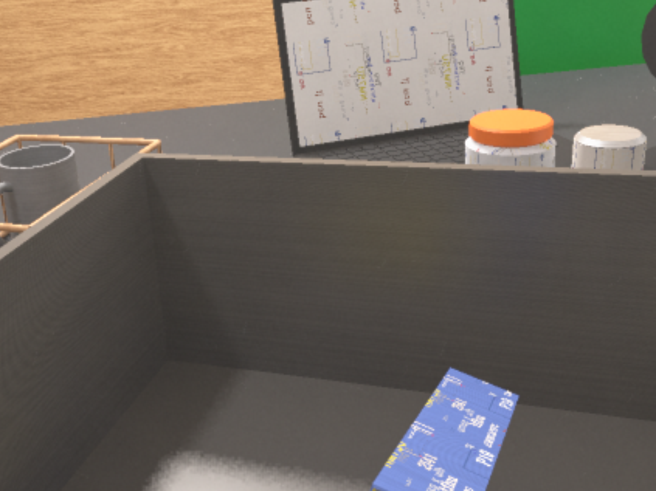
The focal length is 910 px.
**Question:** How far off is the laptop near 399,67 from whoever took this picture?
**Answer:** 117.4 cm

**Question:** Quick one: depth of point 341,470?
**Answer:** 57.1 cm

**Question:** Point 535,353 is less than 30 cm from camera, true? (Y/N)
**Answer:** N

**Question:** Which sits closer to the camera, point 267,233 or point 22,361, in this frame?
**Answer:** point 22,361

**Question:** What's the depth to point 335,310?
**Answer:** 64.4 cm

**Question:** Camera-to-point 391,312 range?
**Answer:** 63.3 cm

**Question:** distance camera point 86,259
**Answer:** 56.7 cm

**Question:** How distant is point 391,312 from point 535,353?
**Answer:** 9.7 cm

